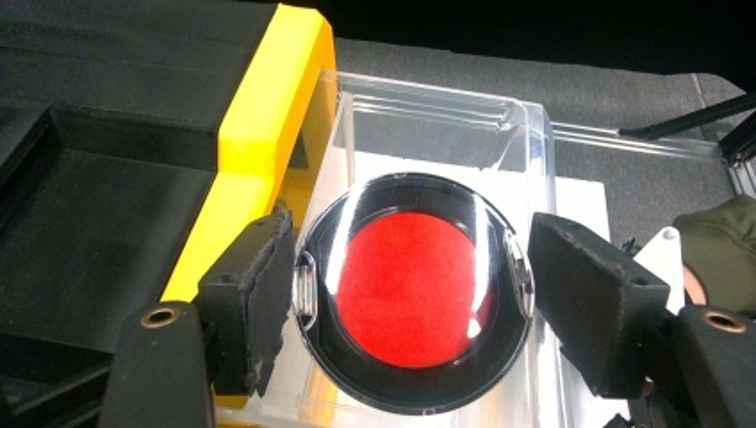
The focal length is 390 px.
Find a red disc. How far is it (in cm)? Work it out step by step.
Position in the image: (410, 289)
Edge pixels: (406, 213), (406, 368)
Size in pixels = 368 - 213 = 155 px
Physical size ~ 3.4 cm
Depth = focal length * physical size / size in pixels = 390 * 3.4 / 155 = 8.6 cm
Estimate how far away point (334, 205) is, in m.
0.092
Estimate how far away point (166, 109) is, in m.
0.111
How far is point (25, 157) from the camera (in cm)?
10.5
